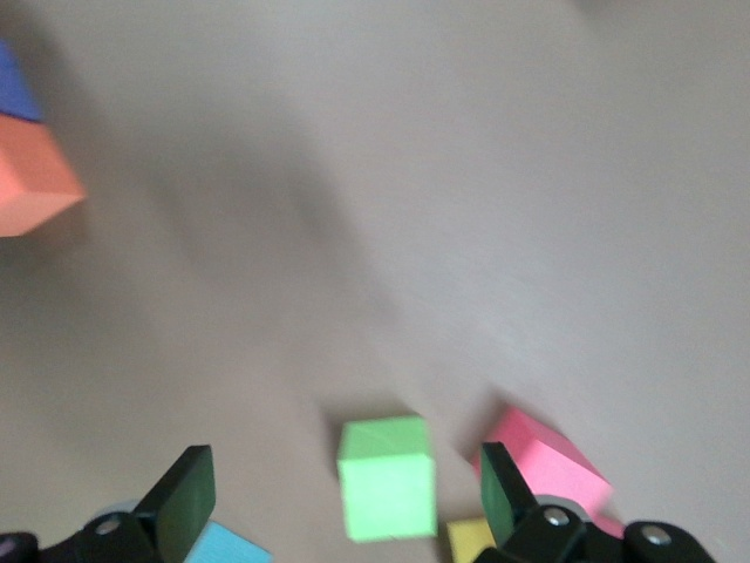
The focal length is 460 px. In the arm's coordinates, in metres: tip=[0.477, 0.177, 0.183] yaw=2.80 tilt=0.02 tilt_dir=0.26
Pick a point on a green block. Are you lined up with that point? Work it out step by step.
Green block: at (387, 463)
Where the gripper would land: (365, 330)
Offset right in the image ~ 0.016 m
Offset up in the image ~ -0.077 m
Image right, in the arm's axes = (cos(yaw), sin(yaw)) = (cos(2.80), sin(2.80)) = (-0.942, 0.335)
Image up, in the arm's axes = (-sin(yaw), cos(yaw)) = (-0.335, -0.942)
Move = offset right * image right + offset up * image up = 0.016 * (-0.942, 0.335) + (-0.077) * (-0.335, -0.942) = (0.011, 0.078) m
Target = tip + move = (0.477, 0.177) + (0.011, 0.078) = (0.488, 0.255) m
Length of the move = sqrt(0.011**2 + 0.078**2) = 0.079 m
Lined up (within 0.02 m)? 0.079 >= 0.02, so no
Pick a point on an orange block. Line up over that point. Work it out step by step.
Orange block: at (40, 187)
Where the gripper would land: (365, 330)
Offset right in the image ~ -0.211 m
Offset up in the image ~ 0.107 m
Image right, in the arm's axes = (cos(yaw), sin(yaw)) = (cos(2.80), sin(2.80)) = (-0.942, 0.335)
Image up, in the arm's axes = (-sin(yaw), cos(yaw)) = (-0.335, -0.942)
Move = offset right * image right + offset up * image up = -0.211 * (-0.942, 0.335) + 0.107 * (-0.335, -0.942) = (0.163, -0.171) m
Target = tip + move = (0.477, 0.177) + (0.163, -0.171) = (0.640, 0.006) m
Length of the move = sqrt(0.163**2 + (-0.171)**2) = 0.236 m
Lined up before moving (within 0.02 m)? 0.236 >= 0.02, so no
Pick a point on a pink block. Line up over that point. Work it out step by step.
Pink block: at (553, 466)
Where the gripper would land: (365, 330)
Offset right in the image ~ 0.127 m
Offset up in the image ~ -0.080 m
Image right, in the arm's axes = (cos(yaw), sin(yaw)) = (cos(2.80), sin(2.80)) = (-0.942, 0.335)
Image up, in the arm's axes = (-sin(yaw), cos(yaw)) = (-0.335, -0.942)
Move = offset right * image right + offset up * image up = 0.127 * (-0.942, 0.335) + (-0.080) * (-0.335, -0.942) = (-0.093, 0.118) m
Target = tip + move = (0.477, 0.177) + (-0.093, 0.118) = (0.384, 0.295) m
Length of the move = sqrt((-0.093)**2 + 0.118**2) = 0.150 m
Lined up before moving (within 0.02 m)? 0.150 >= 0.02, so no
